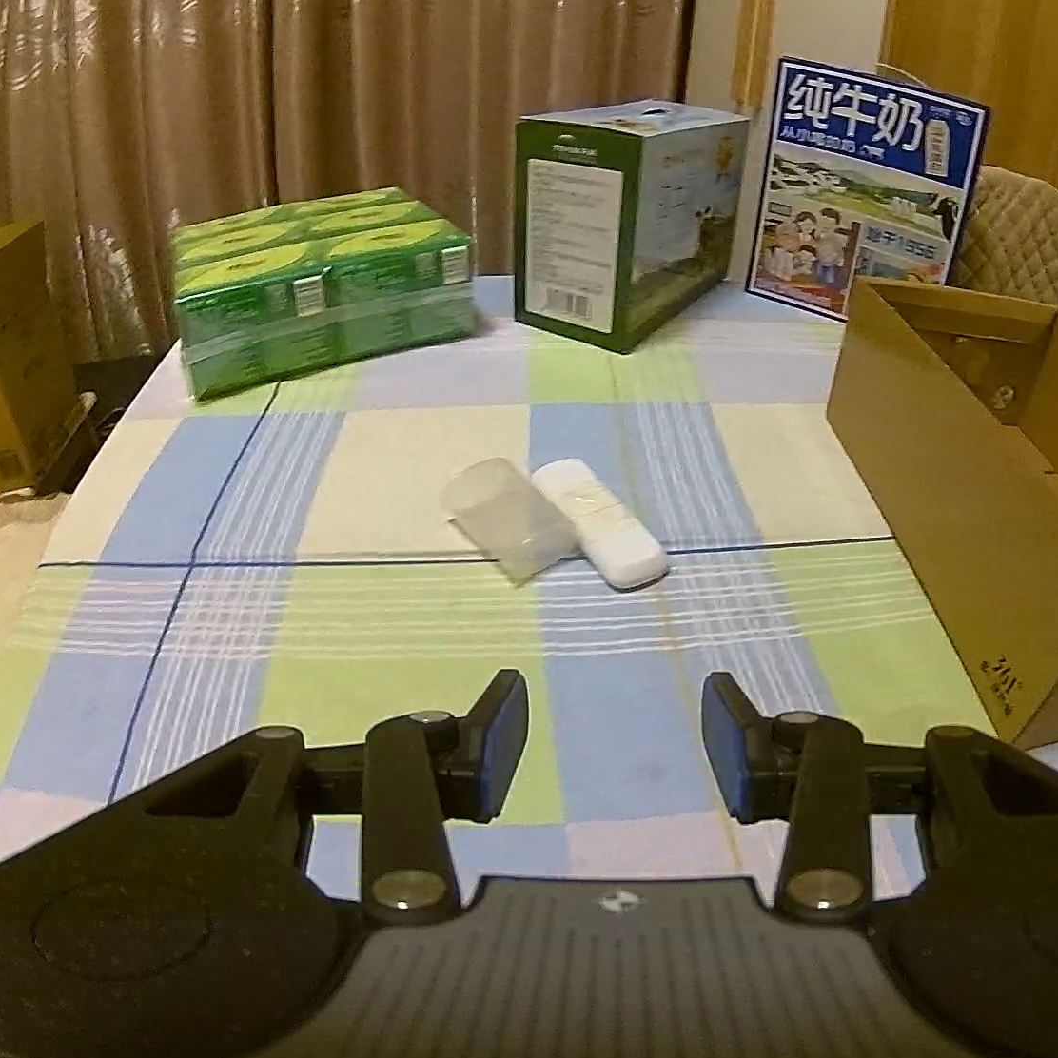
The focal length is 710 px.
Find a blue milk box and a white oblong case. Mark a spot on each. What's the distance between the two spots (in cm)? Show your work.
Blue milk box: pixel (871, 185), depth ≈ 64.5 cm
White oblong case: pixel (601, 537), depth ≈ 42.0 cm
Gap across the image ≈ 44.3 cm
Depth gap = 64.5 - 42.0 = 22.5 cm
Straight-line distance = √(gap across the image² + depth gap²) = √(44.3² + 22.5²) = 49.7 cm
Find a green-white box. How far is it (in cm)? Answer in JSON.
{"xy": [628, 223], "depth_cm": 55.7}
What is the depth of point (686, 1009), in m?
0.046
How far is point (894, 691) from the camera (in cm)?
35.8
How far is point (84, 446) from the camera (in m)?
1.063
